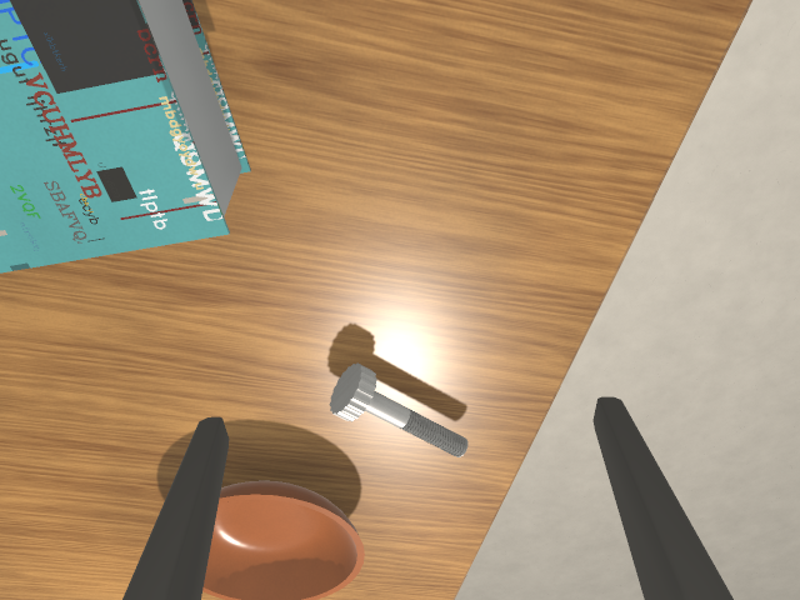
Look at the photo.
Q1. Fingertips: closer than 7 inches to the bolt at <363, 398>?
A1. Yes

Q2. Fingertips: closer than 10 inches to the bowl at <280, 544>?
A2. Yes

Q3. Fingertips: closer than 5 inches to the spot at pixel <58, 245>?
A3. Yes

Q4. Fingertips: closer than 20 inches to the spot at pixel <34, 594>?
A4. Yes

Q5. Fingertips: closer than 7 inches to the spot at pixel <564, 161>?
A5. Yes

